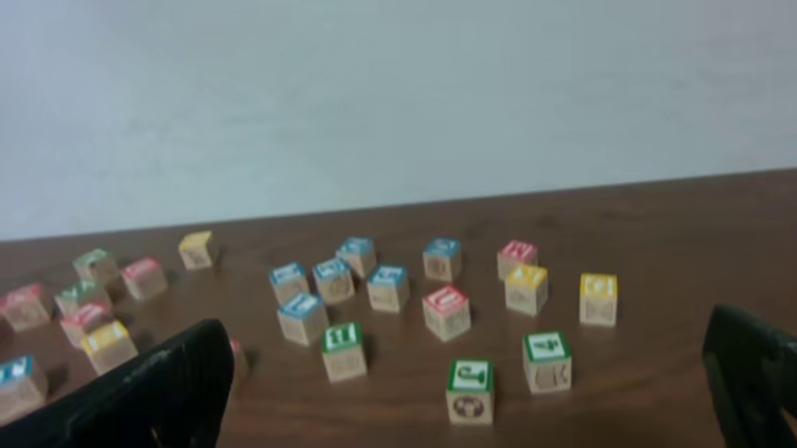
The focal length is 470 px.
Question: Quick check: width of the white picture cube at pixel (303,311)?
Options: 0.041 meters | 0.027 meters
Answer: 0.041 meters

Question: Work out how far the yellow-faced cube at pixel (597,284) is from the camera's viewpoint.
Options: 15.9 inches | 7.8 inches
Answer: 15.9 inches

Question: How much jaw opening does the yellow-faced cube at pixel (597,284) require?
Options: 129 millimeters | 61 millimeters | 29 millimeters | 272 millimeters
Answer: 29 millimeters

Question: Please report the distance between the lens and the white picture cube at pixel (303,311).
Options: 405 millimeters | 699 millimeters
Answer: 405 millimeters

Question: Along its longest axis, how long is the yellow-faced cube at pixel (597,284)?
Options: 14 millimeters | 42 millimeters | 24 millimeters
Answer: 42 millimeters

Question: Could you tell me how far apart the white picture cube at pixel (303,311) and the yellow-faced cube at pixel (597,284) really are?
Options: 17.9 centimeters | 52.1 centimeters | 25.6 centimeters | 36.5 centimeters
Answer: 25.6 centimeters

